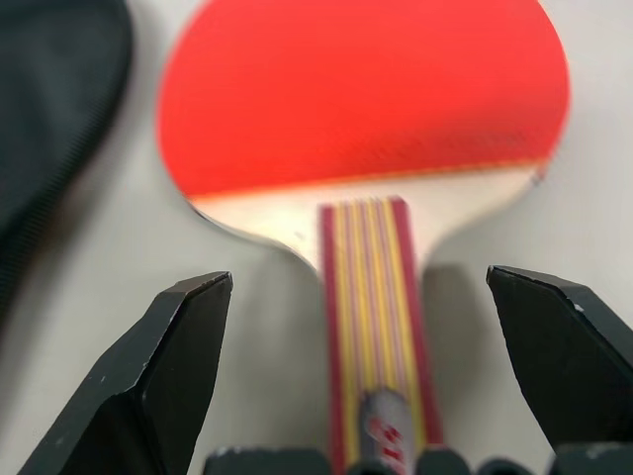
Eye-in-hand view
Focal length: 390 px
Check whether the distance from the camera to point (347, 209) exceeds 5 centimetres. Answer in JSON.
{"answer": true}
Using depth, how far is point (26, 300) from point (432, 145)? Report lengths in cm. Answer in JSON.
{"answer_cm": 14.2}
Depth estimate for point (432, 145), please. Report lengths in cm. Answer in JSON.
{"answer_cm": 11.8}
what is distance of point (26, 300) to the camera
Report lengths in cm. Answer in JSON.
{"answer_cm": 12.9}
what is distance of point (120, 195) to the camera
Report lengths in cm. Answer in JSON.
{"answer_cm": 14.4}
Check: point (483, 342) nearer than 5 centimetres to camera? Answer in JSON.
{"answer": false}
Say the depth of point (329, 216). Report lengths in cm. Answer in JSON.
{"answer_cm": 11.1}
